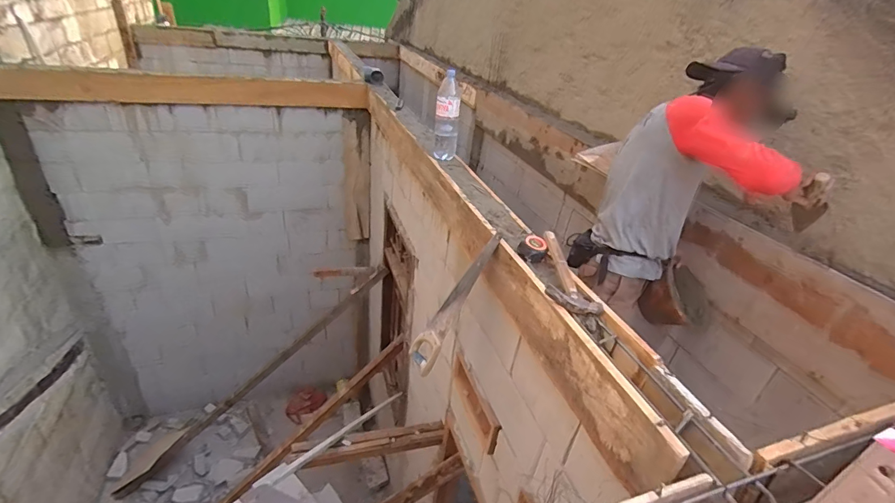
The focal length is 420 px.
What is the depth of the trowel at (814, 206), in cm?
121.0
